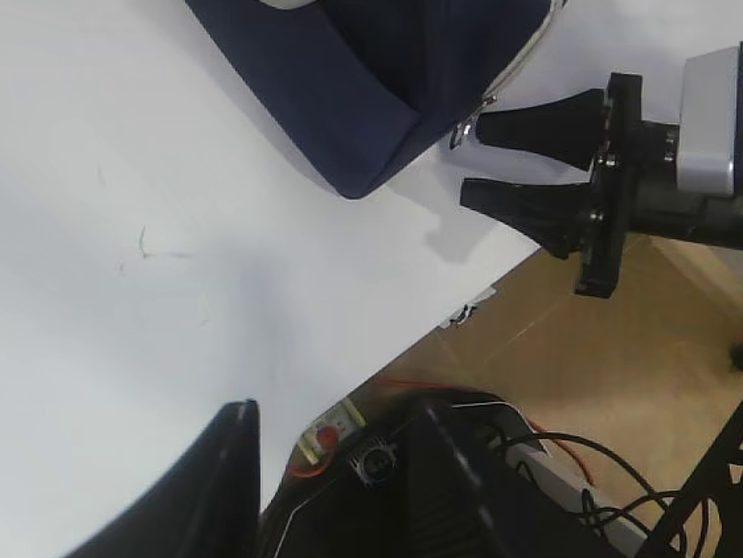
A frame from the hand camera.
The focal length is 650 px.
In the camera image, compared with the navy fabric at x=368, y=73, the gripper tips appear lower.
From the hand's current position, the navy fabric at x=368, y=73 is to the right.
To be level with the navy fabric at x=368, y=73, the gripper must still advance 24.2 cm.
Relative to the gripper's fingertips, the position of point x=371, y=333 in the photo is higher.
